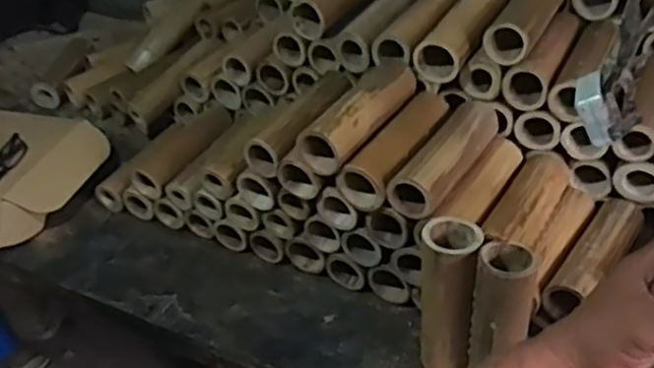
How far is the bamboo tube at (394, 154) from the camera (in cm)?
78.0
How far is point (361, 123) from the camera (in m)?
0.755
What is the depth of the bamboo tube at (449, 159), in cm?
75.0
